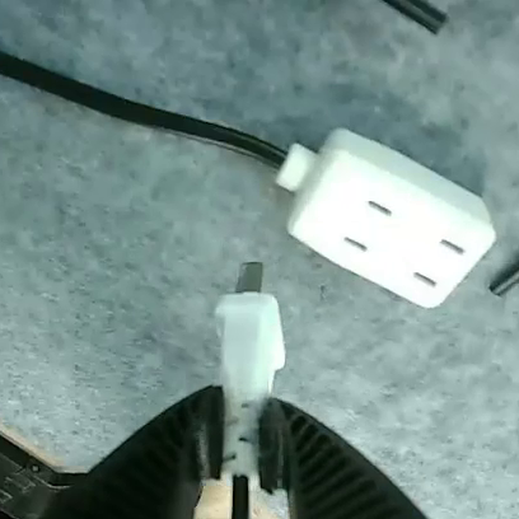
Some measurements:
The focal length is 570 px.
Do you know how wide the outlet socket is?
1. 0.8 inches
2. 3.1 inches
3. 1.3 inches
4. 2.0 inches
3

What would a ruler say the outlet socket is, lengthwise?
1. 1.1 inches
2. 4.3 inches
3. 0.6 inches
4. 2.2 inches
4

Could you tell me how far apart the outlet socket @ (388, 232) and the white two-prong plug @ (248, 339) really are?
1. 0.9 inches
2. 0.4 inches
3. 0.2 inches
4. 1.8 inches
4

